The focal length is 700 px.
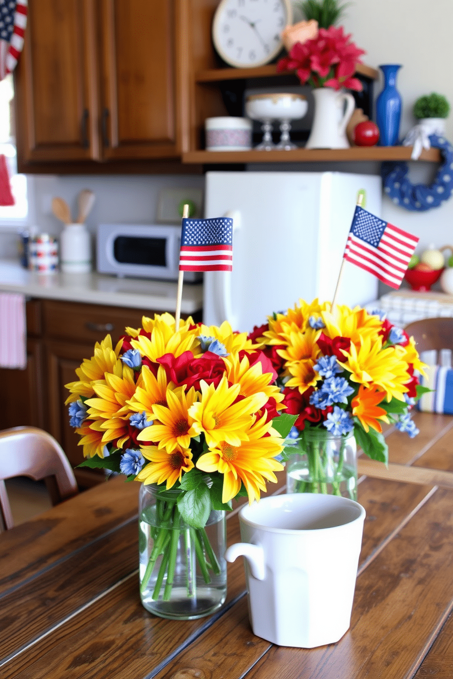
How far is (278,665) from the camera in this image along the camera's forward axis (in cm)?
69

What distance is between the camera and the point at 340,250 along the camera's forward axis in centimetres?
238

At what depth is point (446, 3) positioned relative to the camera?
2436 millimetres

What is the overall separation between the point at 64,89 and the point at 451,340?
2.00 metres

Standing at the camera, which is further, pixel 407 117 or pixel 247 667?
pixel 407 117

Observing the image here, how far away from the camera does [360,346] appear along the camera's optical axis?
33.6 inches

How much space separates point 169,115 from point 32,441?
185cm

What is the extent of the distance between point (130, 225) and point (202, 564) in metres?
2.32

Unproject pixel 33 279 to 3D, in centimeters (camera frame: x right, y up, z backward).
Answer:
(-86, 27, -311)

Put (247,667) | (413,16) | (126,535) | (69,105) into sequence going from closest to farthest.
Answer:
1. (247,667)
2. (126,535)
3. (413,16)
4. (69,105)

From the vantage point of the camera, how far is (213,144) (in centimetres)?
259

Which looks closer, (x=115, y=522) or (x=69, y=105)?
(x=115, y=522)

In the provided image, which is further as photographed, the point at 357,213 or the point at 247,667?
the point at 357,213

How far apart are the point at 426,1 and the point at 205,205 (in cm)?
106

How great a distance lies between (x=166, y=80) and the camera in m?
2.63

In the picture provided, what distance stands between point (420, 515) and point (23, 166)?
271 cm

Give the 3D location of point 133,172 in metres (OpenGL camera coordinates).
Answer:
(-0.40, 0.72, -3.02)

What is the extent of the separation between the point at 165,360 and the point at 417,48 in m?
2.22

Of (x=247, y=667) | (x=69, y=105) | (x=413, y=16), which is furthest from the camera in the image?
(x=69, y=105)

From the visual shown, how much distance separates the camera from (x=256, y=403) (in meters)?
0.67

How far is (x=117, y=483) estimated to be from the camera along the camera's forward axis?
1167mm

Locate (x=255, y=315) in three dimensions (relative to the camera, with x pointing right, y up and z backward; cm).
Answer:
(10, 8, -244)

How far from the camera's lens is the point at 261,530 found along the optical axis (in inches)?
27.1
